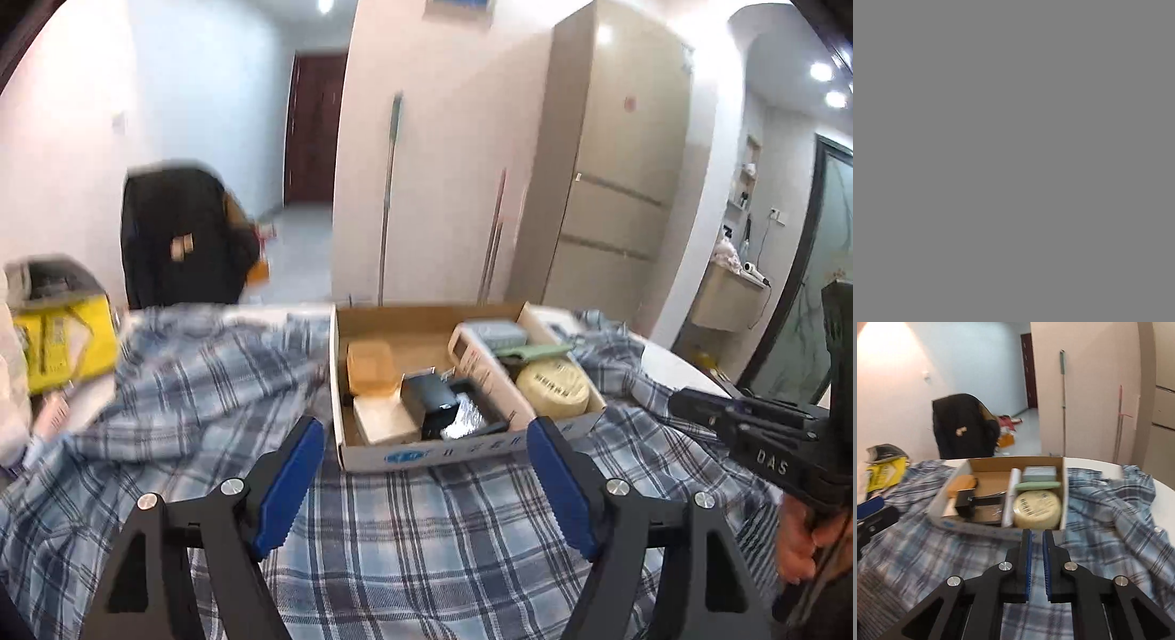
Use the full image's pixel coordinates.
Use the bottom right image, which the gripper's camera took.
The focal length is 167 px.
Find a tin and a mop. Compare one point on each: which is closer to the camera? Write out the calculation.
Tin: pixel (1038, 509), depth: about 23.1 cm
Mop: pixel (1063, 405), depth: about 135.3 cm
Depths: 23.1 < 135.3
Answer: tin
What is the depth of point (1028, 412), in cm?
377.3
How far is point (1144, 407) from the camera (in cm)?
93.0
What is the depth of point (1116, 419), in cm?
124.8
